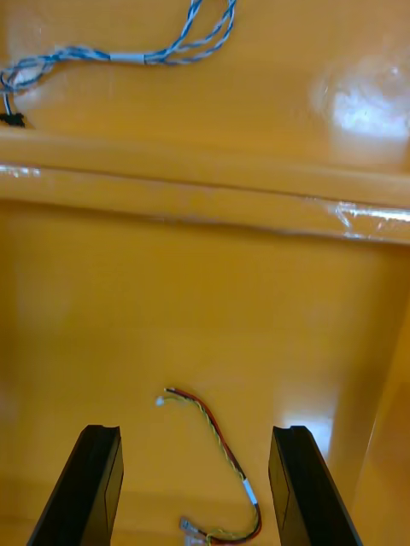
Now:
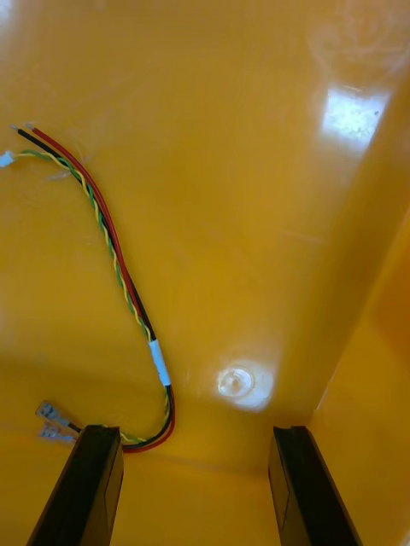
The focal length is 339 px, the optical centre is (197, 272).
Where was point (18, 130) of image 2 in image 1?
[166, 389]
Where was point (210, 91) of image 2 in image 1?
[261, 357]
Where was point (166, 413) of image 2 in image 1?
[256, 519]
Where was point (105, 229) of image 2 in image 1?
[212, 425]
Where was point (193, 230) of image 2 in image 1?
[260, 421]
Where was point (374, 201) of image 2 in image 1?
[361, 393]
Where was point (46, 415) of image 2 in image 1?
[185, 527]
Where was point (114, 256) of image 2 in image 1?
[218, 438]
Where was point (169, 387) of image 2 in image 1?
[257, 504]
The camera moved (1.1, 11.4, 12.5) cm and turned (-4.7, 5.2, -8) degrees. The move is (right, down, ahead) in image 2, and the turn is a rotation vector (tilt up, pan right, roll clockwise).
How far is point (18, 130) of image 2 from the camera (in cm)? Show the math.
Match in image 1: (166, 389)
Lens distortion: small
Without the rotation = (166, 389) rotated by (4.7, -5.2, 8) degrees = (122, 353)
Disparity in y = 353 - 130 = 223 px
Pixels from centre = 353 - 272 = 81 px
Depth = (focal length * move down - pixels from centre * move ahead) / disparity = (339 * 11.4 - 81 * 12.5) / 223 = (3864.6 - 1012.5) / 223 = 2852.1 / 223 = 12.8 cm
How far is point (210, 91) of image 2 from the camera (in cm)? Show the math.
Match in image 1: (261, 357)
Lens distortion: small
Without the rotation = (261, 357) rotated by (4.7, -5.2, 8) degrees = (219, 333)
Disparity in y = 333 - 91 = 242 px
Pixels from centre = 333 - 272 = 61 px
Depth = (focal length * move down - pixels from centre * move ahead) / disparity = (339 * 11.4 - 61 * 12.5) / 242 = (3864.6 - 762.5) / 242 = 3102.1 / 242 = 12.8 cm
